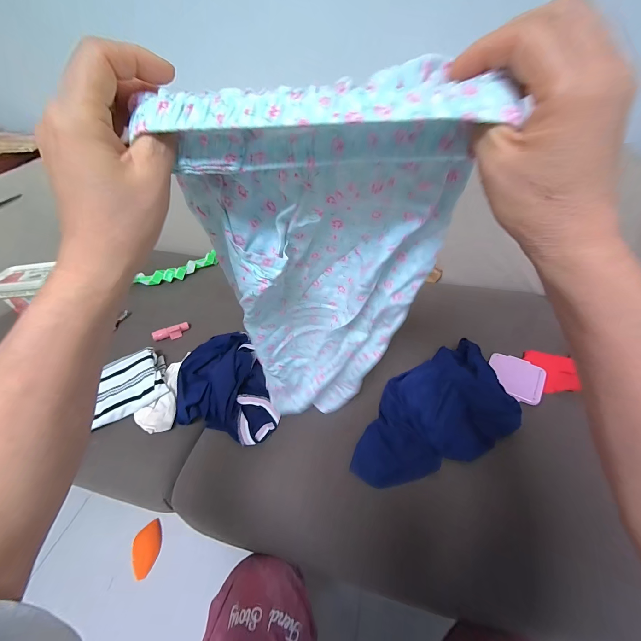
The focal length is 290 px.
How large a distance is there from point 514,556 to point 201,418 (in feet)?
1.887

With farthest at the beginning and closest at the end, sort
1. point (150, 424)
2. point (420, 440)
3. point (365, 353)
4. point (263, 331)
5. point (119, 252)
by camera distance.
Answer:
1. point (150, 424)
2. point (420, 440)
3. point (365, 353)
4. point (263, 331)
5. point (119, 252)

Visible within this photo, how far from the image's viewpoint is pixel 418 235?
0.291m

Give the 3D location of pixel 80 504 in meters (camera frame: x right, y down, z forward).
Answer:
(-0.661, 0.506, 0.795)

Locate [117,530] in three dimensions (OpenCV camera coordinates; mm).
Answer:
(-545, 563, 775)

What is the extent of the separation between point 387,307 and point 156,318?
2.375ft

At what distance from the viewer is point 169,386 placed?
613 mm

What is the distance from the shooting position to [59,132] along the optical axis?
148 mm

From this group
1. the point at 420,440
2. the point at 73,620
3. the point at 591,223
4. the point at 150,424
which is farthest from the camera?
the point at 73,620

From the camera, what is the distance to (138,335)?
80.6 cm

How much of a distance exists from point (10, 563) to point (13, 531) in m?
0.020

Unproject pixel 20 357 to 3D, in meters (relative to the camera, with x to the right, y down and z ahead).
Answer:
(-0.168, 0.020, 0.161)

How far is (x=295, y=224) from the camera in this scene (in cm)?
25.2

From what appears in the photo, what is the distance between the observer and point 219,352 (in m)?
0.685

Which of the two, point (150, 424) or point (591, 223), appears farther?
point (150, 424)

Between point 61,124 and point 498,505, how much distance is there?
0.630 meters

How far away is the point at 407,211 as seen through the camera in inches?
9.99

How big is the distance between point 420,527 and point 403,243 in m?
0.458

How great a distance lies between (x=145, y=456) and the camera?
0.569 metres

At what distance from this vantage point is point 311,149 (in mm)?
189

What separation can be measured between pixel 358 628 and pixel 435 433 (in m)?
0.540

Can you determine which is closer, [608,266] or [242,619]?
[608,266]

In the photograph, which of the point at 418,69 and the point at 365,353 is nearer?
the point at 418,69
